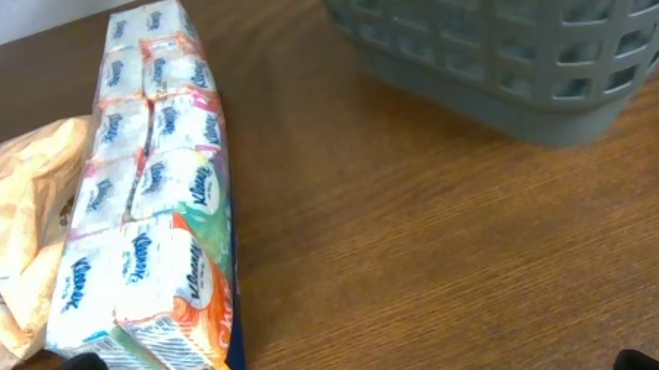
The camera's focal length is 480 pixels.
How far back from the lens is pixel (577, 76)?
22.4 cm

How far back from the lens is pixel (346, 348)?
22.5 cm

I want to know how far pixel (315, 165) is from the camera.
31.5 cm

What margin of depth does pixel (47, 144) have over pixel (485, 201)?
6.6 cm

Where along the depth axis is pixel (227, 136), counting from the camera?
35.9 cm

How far is pixel (626, 364) from where the picture was taken?
7.5 cm

Estimate, in the real 3D scene, the distance from pixel (315, 165) to pixel (346, 348).
12.9 cm

